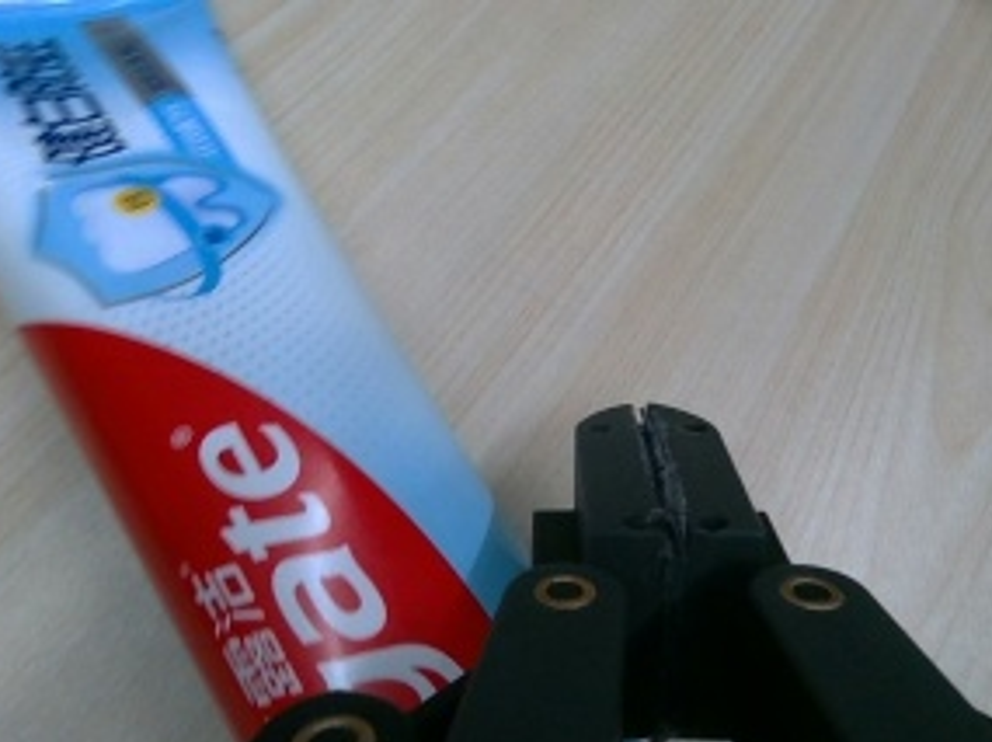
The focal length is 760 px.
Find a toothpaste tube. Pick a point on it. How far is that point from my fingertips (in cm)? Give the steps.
Where the fingertips would meet: pixel (638, 468), depth ≈ 11.4 cm
Toothpaste tube: pixel (301, 496), depth ≈ 10.2 cm
Ahead = object depth - fingertip depth = 10.2 - 11.4 = -1.2 cm
Right of the fingertips ≈ -4.6 cm
Down from the fingertips ≈ 0.3 cm
Straight-line distance = √(ahead² + right² + down²) = √((-1.2)² + (-4.6)² + 0.3²) = 4.8 cm
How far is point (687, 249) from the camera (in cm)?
15.1
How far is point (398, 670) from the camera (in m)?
0.086
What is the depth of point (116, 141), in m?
0.119
